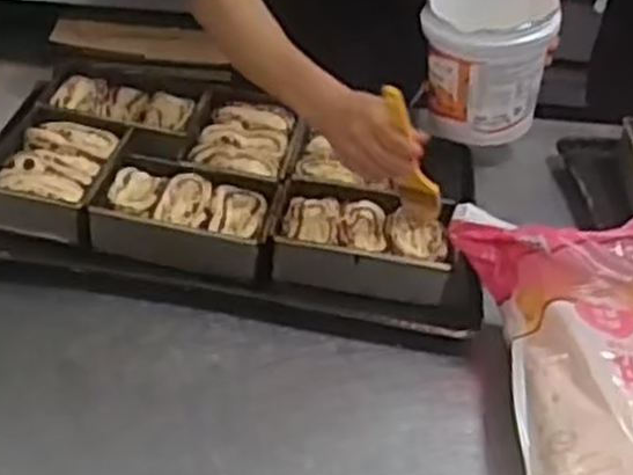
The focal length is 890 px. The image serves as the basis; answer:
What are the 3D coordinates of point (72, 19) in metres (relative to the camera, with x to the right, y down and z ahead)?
(-0.765, -0.671, 2.788)

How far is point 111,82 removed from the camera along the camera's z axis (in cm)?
116.4

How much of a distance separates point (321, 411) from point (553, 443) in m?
0.20

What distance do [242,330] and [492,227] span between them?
0.886ft

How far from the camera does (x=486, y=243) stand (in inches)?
36.59

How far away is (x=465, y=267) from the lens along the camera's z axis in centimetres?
95.1

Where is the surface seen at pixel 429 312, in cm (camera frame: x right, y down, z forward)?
(11.5, 8.0, 95.0)

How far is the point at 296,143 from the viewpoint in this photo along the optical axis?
1095 mm

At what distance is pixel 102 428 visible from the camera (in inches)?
30.84

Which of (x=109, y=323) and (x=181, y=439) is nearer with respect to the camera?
(x=181, y=439)

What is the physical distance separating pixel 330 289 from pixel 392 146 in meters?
0.17

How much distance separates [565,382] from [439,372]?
14.2 centimetres

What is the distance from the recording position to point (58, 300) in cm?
90.5

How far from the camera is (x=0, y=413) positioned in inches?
31.06

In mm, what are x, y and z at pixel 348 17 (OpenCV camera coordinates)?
(41, -313, 1347)

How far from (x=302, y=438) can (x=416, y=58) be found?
0.70 metres

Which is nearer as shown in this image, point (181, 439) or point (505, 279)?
point (181, 439)

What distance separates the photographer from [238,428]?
80.0 centimetres

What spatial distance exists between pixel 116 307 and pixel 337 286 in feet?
0.77

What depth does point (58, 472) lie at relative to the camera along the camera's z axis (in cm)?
73.2
